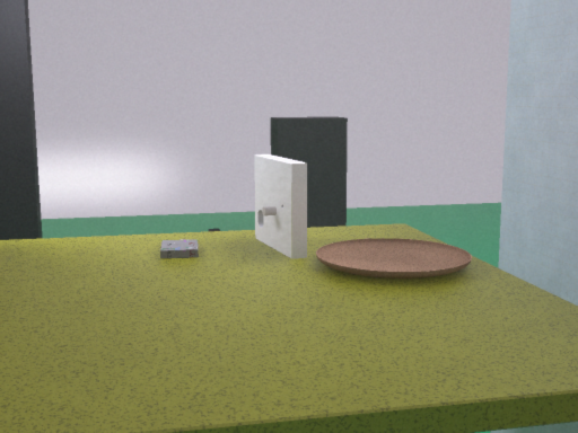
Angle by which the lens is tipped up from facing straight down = 80°
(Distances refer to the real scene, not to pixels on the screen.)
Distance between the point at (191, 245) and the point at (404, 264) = 343 millimetres
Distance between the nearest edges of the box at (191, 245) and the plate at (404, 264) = 188 millimetres
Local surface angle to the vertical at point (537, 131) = 0°
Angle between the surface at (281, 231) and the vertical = 0°
